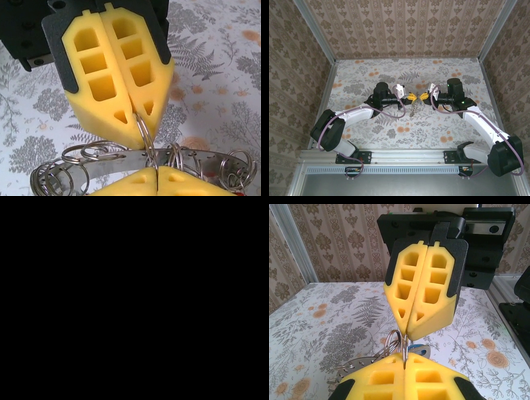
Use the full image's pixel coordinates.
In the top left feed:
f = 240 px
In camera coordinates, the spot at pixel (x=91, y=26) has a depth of 10.8cm.
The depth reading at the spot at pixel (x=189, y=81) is 42.2cm.
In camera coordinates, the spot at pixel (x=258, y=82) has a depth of 41.3cm.
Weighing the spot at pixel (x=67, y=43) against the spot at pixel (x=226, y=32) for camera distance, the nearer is the spot at pixel (x=67, y=43).
